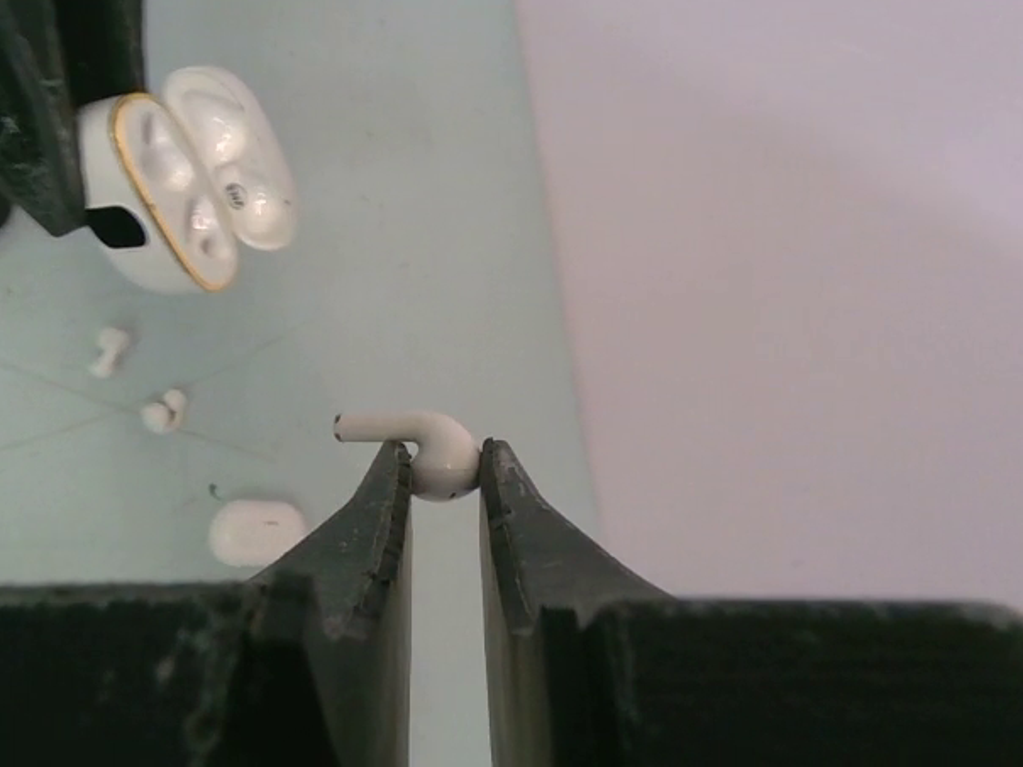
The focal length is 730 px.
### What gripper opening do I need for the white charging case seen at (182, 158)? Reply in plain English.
About 51 millimeters across.

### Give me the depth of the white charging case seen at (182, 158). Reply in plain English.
Close to 181 millimeters.

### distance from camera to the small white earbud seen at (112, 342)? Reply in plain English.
390 millimeters or so.

